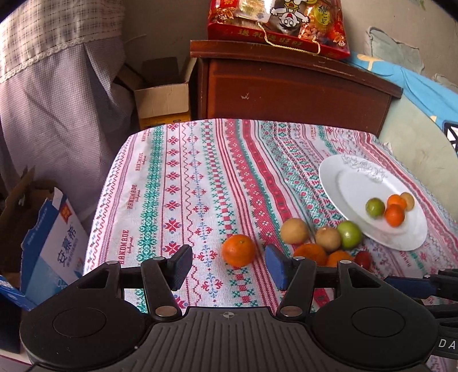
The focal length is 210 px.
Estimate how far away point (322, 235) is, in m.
0.201
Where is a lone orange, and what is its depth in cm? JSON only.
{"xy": [238, 250], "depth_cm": 17.8}
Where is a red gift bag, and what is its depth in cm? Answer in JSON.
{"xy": [277, 22], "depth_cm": 39.4}
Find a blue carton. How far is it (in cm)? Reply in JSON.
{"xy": [51, 245], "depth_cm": 28.9}
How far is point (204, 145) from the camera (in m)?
0.337
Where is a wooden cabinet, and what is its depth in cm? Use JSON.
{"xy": [286, 85], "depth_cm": 33.8}
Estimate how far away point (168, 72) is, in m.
0.626
